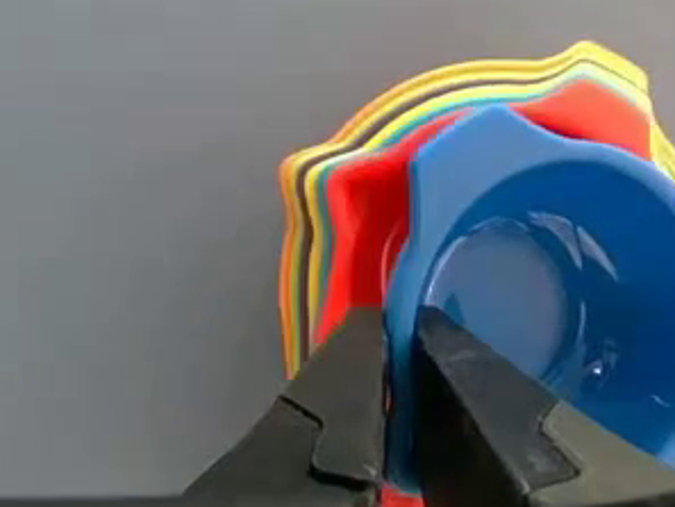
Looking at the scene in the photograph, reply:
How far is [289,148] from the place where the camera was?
0.583ft

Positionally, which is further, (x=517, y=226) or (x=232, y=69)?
(x=232, y=69)

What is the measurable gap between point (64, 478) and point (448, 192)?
0.127 meters

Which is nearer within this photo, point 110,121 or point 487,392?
point 487,392

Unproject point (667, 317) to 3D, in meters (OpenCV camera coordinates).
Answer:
(0.054, 0.010, 0.120)

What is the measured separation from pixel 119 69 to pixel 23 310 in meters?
0.062

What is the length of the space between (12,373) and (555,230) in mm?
130

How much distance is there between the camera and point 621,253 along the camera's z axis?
0.123 m

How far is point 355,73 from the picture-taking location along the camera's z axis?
0.586 ft

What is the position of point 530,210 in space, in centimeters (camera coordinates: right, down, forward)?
(3.2, -0.7, 12.2)

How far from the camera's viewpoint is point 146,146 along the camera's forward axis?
6.97 inches

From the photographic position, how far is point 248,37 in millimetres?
178

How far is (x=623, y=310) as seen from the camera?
125 millimetres

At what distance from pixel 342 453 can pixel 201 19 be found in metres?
0.139

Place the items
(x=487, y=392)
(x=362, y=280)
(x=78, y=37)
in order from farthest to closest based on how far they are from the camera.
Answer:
(x=78, y=37), (x=362, y=280), (x=487, y=392)

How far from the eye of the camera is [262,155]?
0.583ft

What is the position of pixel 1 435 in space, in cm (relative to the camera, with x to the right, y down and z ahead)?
(-8.0, 4.3, 17.6)

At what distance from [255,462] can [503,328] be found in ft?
0.244

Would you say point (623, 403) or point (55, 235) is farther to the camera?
point (55, 235)

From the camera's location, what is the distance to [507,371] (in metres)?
0.082

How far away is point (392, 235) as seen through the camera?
0.108 meters

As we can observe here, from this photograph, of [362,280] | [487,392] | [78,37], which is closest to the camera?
[487,392]

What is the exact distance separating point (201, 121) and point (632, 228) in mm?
104
